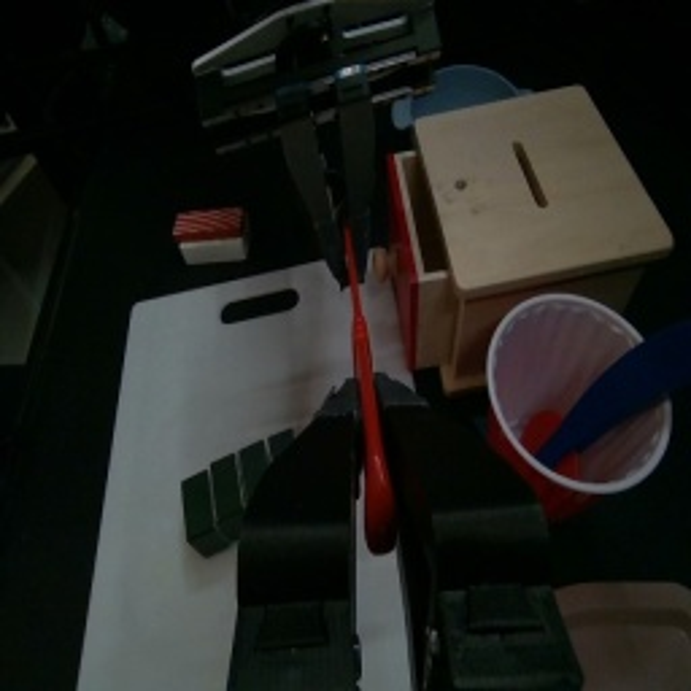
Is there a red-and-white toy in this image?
yes
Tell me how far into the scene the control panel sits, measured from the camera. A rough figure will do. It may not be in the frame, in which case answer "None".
None
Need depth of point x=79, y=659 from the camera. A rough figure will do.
approx. 12 inches
